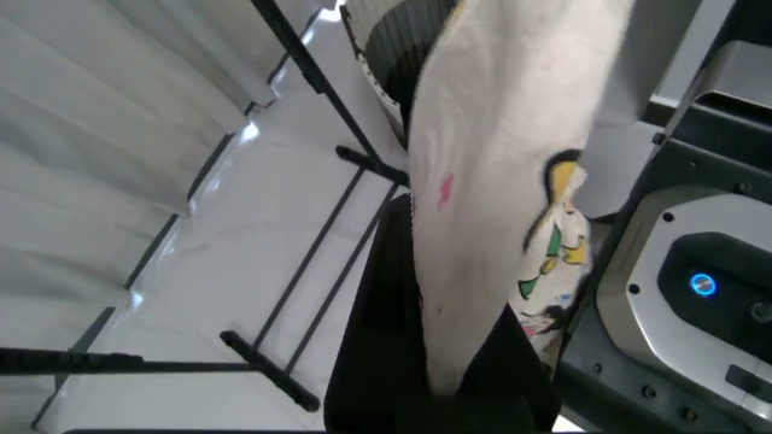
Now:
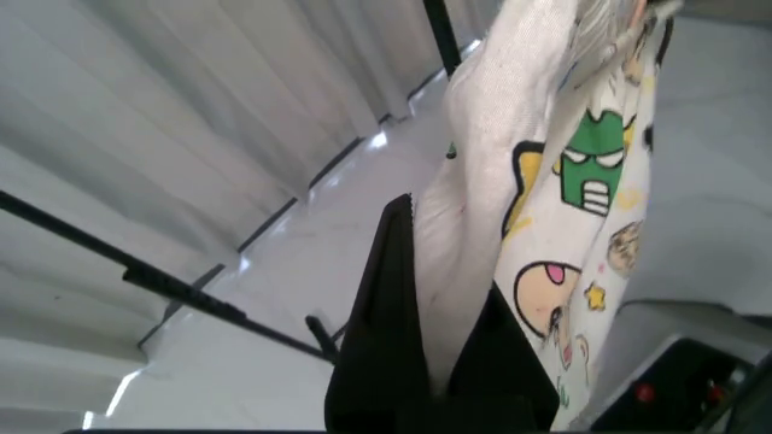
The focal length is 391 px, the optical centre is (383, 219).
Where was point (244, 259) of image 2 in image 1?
[135, 294]
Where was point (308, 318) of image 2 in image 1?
[223, 334]
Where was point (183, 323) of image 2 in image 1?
[82, 385]
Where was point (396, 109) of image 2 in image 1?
[259, 95]
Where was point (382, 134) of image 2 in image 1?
[252, 124]
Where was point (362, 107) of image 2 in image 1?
[222, 102]
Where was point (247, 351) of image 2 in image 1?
[167, 388]
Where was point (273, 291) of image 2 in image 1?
[178, 318]
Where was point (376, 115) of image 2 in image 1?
[240, 106]
